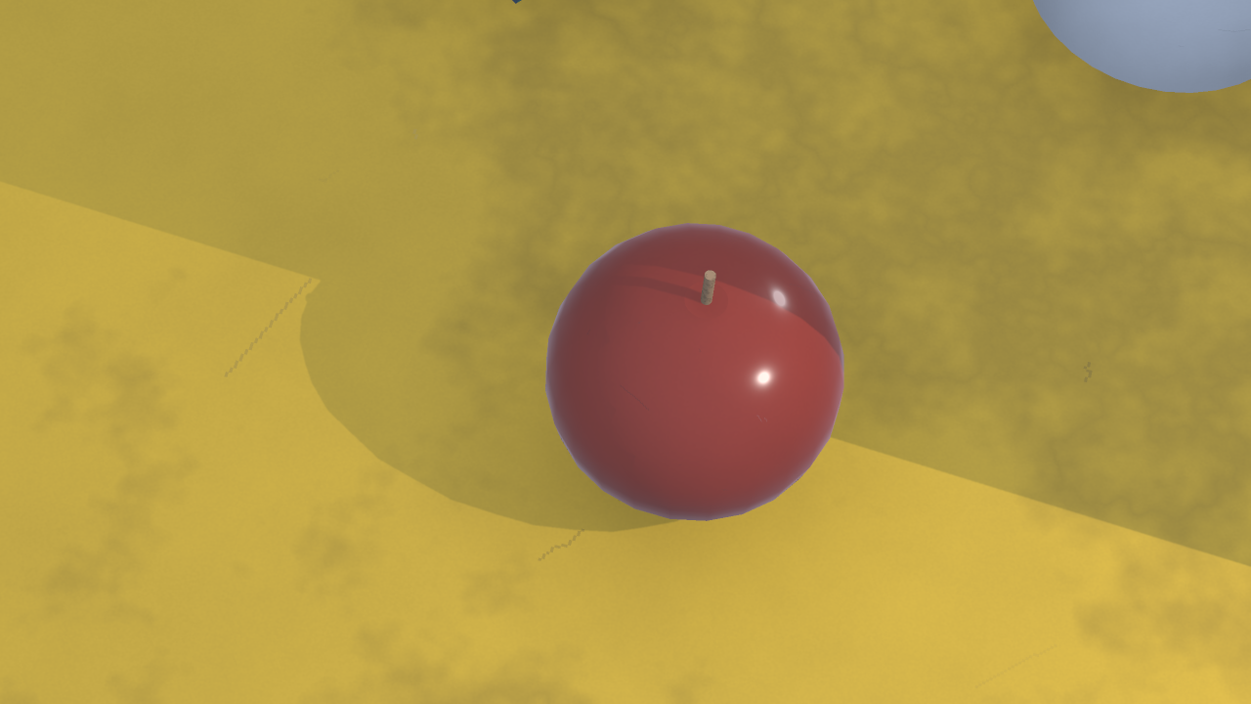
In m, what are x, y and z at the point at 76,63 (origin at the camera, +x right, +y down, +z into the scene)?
(-0.130, -0.069, 1.036)

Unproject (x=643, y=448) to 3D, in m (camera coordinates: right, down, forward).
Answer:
(0.004, 0.021, 0.941)

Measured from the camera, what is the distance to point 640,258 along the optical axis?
0.951 meters

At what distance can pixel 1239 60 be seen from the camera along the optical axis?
104.6cm

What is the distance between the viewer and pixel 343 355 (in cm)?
99.9

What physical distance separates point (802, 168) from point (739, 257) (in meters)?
0.089

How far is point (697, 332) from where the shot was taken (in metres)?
0.938

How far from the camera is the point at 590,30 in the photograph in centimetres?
105.1

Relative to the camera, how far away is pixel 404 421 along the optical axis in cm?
99.1

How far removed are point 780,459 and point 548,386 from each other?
5.5 centimetres

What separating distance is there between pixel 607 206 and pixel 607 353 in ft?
0.296

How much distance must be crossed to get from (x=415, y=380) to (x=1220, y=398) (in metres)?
0.186

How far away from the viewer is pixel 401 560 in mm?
973

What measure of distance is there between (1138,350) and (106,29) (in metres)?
0.257

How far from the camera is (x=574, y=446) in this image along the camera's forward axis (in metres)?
0.957

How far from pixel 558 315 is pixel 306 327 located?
0.230 ft

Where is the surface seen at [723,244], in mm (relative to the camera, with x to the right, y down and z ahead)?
(22, -23, 954)

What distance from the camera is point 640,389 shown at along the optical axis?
0.938 metres
